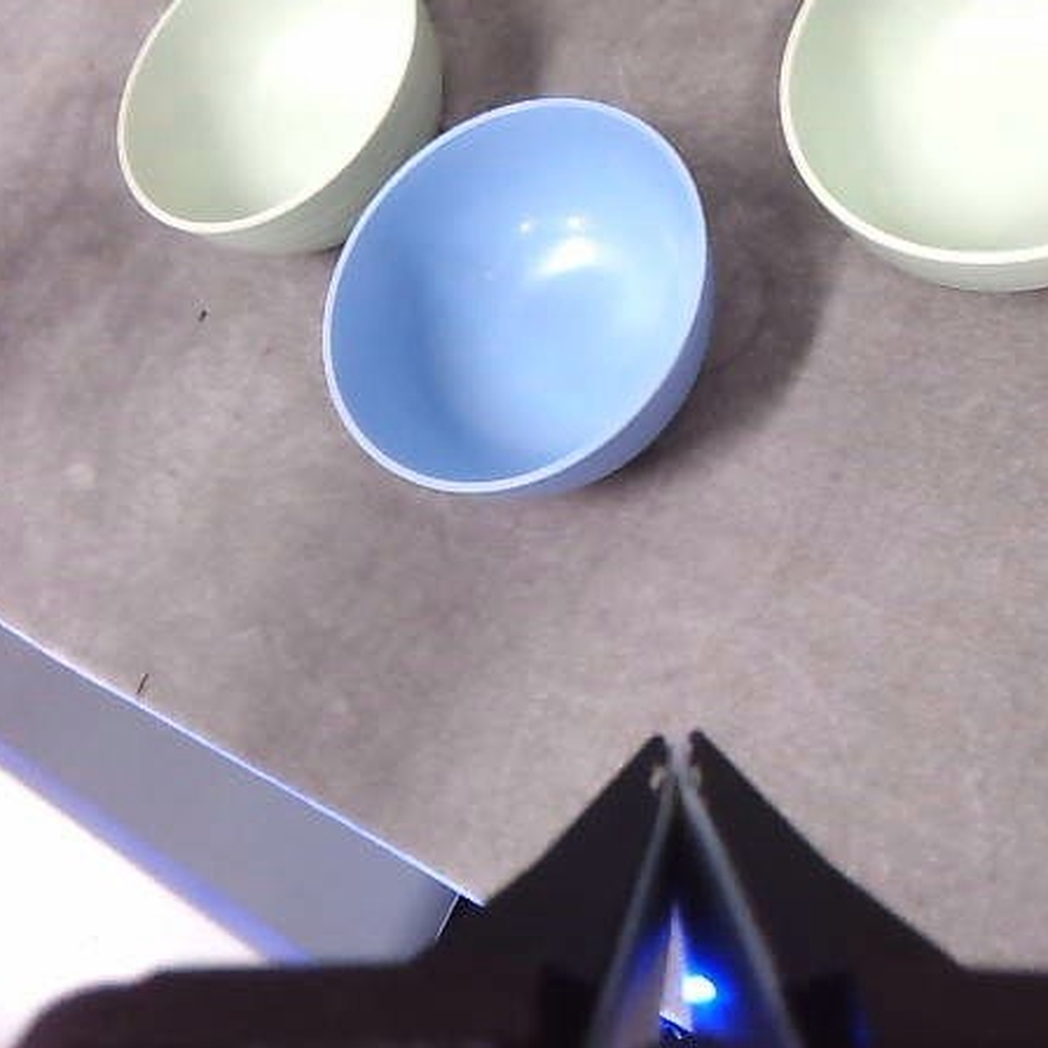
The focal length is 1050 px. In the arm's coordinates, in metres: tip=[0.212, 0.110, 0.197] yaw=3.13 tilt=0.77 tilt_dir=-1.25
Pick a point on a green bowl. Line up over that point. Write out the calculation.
Green bowl: pixel (1035, 125)
Spot straight below the gripper: (872, 867)
Error right in the picture ≈ 0.067 m
Error up in the picture ≈ 0.234 m
Picture right, in the arm's axes = (cos(yaw), sin(yaw)) = (cos(3.13), sin(3.13)) = (-1.000, 0.012)
Picture up, in the arm's axes = (-sin(yaw), cos(yaw)) = (-0.012, -1.000)
Move = error right × picture right + error up × picture up = 0.067 × (-1.000, 0.012) + 0.234 × (-0.012, -1.000) = (-0.070, -0.233) m
Goal = tip + move = (0.212, 0.110) + (-0.070, -0.233) = (0.142, -0.123) m
Length of the move = √((-0.070)² + (-0.233)²) = 0.243 m
Already lined up (within 0.02 m)? 0.243 ≥ 0.02, so no
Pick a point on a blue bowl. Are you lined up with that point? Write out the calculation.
Blue bowl: pixel (518, 295)
Spot straight below the gripper: (872, 867)
Error right in the picture ≈ -0.118 m
Error up in the picture ≈ 0.205 m
Picture right, in the arm's axes = (cos(yaw), sin(yaw)) = (cos(3.13), sin(3.13)) = (-1.000, 0.012)
Picture up, in the arm's axes = (-sin(yaw), cos(yaw)) = (-0.012, -1.000)
Move = error right × picture right + error up × picture up = -0.118 × (-1.000, 0.012) + 0.205 × (-0.012, -1.000) = (0.116, -0.206) m
Goal = tip + move = (0.212, 0.110) + (0.116, -0.206) = (0.328, -0.096) m
Length of the move = √(0.116² + (-0.206)²) = 0.236 m
Lined up (within 0.02 m)? 0.236 ≥ 0.02, so no
